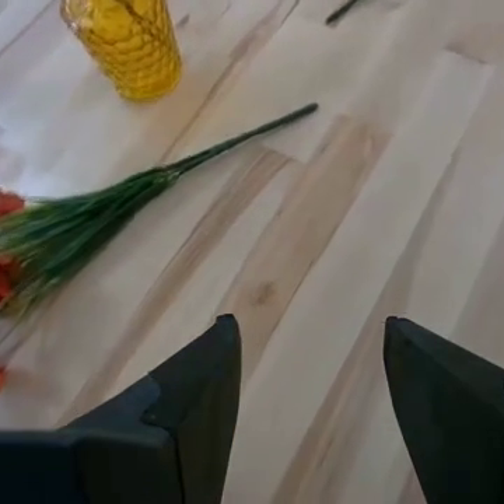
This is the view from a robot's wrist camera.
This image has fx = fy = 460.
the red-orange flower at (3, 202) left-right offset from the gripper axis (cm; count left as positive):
20.5
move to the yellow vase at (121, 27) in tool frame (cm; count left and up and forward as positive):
11.6, 9.8, 25.0
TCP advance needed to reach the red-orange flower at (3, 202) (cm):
22.1
